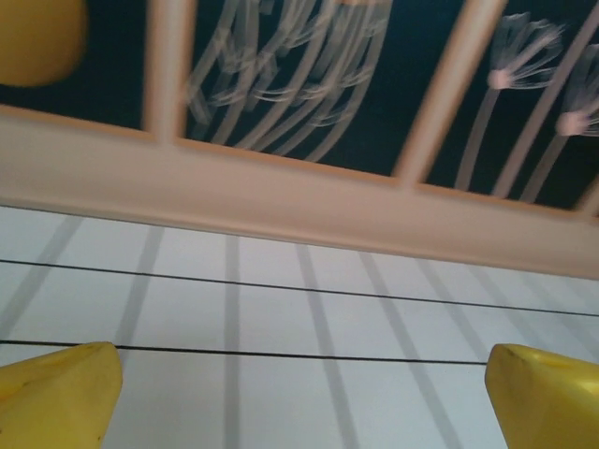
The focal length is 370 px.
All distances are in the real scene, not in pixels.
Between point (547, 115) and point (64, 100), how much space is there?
25.33 inches

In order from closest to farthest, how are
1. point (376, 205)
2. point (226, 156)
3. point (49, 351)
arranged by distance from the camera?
point (49, 351) < point (226, 156) < point (376, 205)

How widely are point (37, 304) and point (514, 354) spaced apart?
399 mm

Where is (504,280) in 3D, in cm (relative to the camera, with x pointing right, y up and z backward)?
(33.8, -8.8, -60.3)

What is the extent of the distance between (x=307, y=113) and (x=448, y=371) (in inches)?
13.88

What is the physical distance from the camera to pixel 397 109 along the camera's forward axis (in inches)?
19.53

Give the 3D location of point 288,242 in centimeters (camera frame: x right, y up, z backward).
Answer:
(-1.3, -2.3, -53.9)

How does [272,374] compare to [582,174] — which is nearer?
[272,374]

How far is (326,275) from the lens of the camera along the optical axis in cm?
49.7

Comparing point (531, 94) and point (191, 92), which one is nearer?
point (191, 92)

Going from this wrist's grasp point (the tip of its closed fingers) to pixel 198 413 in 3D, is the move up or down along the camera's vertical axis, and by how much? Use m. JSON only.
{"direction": "down", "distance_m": 0.119}

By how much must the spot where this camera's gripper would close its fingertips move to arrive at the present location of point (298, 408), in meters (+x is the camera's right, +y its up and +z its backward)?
(-0.001, -0.126, -0.231)

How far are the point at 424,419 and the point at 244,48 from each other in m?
0.440

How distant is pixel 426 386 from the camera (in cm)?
38.0

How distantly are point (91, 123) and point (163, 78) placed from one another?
10.9cm

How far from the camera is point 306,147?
1.664ft

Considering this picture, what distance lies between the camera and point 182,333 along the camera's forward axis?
36.1cm

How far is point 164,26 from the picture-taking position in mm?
409

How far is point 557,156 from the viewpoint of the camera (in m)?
0.567

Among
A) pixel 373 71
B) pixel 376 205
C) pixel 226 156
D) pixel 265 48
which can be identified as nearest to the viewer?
pixel 265 48

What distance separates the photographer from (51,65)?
0.413m

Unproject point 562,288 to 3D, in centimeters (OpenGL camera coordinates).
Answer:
(45.3, -10.6, -62.9)

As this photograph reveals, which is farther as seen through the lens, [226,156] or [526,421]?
[226,156]

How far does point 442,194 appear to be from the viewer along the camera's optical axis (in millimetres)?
576

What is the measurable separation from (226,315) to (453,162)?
39.5 centimetres

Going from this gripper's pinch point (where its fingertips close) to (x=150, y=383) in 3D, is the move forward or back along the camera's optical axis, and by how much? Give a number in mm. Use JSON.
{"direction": "forward", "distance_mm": 217}

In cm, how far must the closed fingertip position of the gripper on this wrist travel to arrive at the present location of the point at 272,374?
27.7
